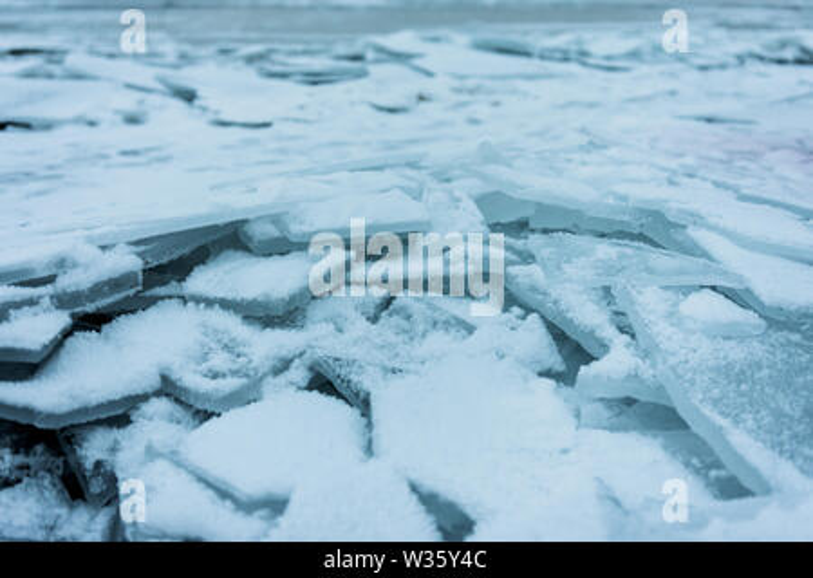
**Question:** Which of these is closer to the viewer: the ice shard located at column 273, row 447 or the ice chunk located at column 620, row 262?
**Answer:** the ice shard

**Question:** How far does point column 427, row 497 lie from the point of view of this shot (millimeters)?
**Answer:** 1239mm

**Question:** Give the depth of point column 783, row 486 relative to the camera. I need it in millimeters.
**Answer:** 1206mm

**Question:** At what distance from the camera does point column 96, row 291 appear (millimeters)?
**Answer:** 1527mm

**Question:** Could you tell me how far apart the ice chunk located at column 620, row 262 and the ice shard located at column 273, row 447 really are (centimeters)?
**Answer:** 74.6cm

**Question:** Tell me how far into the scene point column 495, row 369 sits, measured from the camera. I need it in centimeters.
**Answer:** 144.9cm

